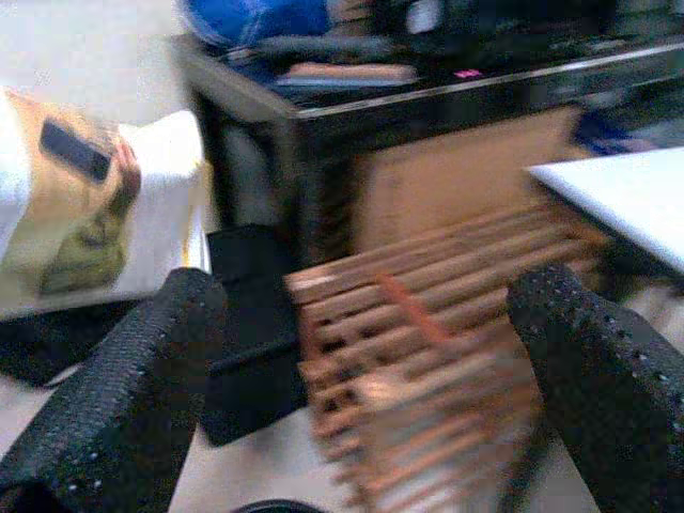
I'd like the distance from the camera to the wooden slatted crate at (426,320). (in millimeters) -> Close to 508mm.
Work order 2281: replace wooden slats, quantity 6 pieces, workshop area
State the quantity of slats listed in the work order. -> 6 pieces
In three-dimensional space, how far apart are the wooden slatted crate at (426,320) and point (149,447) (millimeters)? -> Estimated: 465mm.
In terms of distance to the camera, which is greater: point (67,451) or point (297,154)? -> Point (297,154) is further away.
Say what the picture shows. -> A blurry view past two black gripper fingers shows a slatted wooden object on a pale floor, near a dark table with clutter on it.
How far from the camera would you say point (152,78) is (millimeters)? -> Approximately 1002mm.
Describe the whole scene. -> Two dark, textured gripper fingers reach in from the lower left and lower right of a blurry view. Between them is a reddish-brown slatted wooden object, with a dark table holding assorted items behind it. A bag or package printed with a hand and a phone is on the left, and a white flat surface juts in from the right.
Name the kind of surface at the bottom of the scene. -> A pale floor
